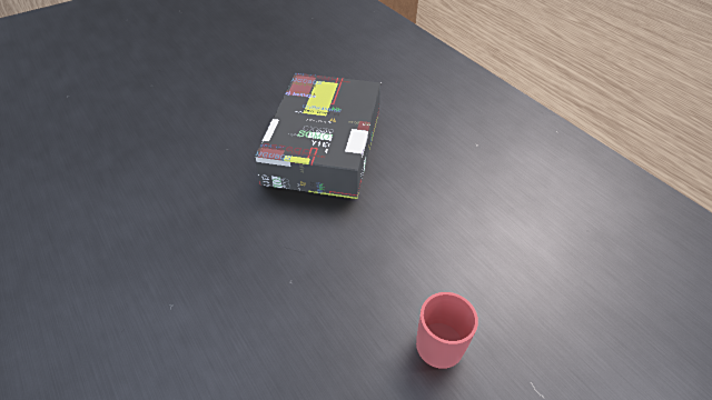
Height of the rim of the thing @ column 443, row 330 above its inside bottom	0.031 m
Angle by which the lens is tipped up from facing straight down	42°
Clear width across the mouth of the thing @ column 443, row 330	0.027 m
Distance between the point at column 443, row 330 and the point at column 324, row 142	0.156 m
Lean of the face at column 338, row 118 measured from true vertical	90°
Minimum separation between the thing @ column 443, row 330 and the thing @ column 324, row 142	0.108 m
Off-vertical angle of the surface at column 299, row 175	0°
